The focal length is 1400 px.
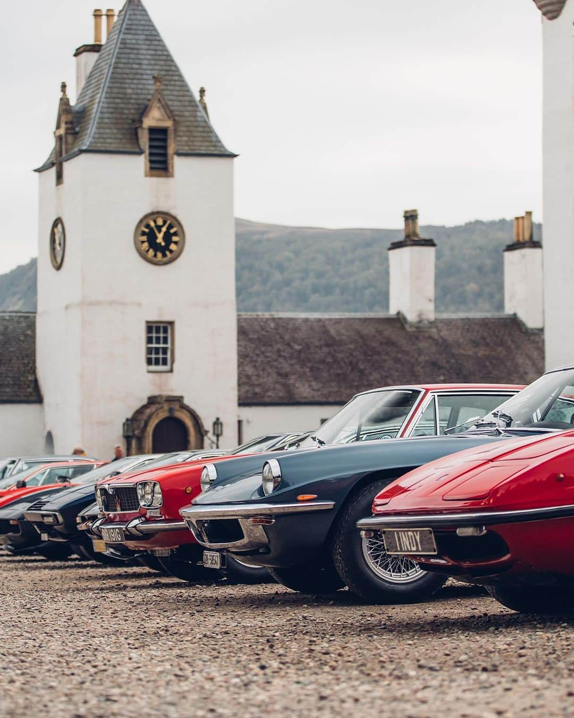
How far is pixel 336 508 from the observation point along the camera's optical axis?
9.91 m

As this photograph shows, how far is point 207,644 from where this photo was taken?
847 cm

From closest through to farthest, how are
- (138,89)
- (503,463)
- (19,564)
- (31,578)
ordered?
(503,463) < (31,578) < (19,564) < (138,89)

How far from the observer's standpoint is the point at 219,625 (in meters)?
9.57

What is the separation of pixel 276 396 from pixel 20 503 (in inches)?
1191

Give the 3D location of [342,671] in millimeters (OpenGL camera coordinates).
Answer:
(281, -1593, -7145)

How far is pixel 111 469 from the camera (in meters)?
18.8

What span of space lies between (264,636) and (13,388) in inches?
1647

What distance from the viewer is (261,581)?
12.3 m

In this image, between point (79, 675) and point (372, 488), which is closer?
point (79, 675)

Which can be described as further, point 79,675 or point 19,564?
point 19,564

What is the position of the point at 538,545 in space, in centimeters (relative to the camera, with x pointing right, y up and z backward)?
(142, -106, -794)

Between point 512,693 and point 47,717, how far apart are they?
205cm

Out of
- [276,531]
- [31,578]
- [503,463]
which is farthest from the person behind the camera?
[31,578]

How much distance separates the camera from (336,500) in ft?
32.5

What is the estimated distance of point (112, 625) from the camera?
9.98 m

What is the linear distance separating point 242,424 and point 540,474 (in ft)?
136

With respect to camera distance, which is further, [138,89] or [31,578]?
[138,89]

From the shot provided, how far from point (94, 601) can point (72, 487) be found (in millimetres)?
5808

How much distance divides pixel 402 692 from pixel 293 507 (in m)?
3.54

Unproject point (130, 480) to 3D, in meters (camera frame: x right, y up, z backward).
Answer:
(-1.51, -1.17, -13.48)

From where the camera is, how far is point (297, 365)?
170 feet

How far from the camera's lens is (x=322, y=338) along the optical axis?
53688 millimetres
